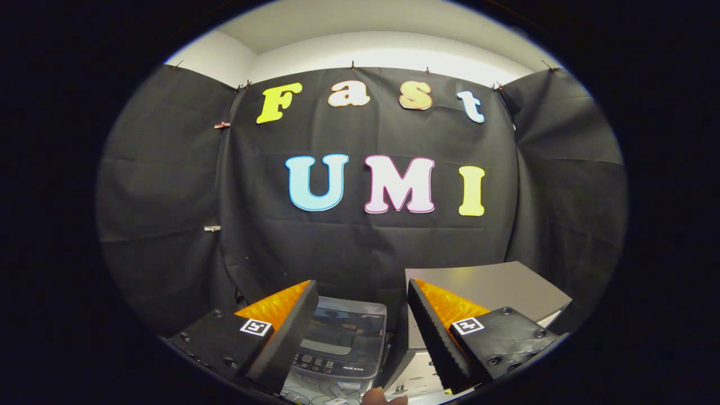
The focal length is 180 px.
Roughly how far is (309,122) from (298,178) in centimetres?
36.3

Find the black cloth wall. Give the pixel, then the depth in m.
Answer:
(371, 247), 0.875 m

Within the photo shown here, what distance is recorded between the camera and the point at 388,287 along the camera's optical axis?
878mm

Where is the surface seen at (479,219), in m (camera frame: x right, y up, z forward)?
(0.626, -0.061, 0.873)

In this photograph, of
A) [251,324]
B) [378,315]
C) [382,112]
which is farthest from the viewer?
[382,112]

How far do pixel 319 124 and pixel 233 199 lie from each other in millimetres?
715

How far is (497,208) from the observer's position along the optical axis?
2.855ft

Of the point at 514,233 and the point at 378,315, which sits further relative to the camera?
the point at 514,233

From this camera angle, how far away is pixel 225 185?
0.885 metres

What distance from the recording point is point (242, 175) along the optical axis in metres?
0.891

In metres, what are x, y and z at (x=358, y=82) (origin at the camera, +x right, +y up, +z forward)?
(-0.043, 0.871, 0.844)

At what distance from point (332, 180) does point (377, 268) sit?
0.540 m

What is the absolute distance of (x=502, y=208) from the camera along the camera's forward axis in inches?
34.22

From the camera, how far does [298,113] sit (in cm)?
86.9

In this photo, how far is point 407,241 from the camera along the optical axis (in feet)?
2.858

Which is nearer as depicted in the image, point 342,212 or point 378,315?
point 378,315

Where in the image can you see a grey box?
(495, 287)

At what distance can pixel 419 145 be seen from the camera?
2.826 ft

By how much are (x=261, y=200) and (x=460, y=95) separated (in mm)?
1432

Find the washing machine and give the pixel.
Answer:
(343, 337)
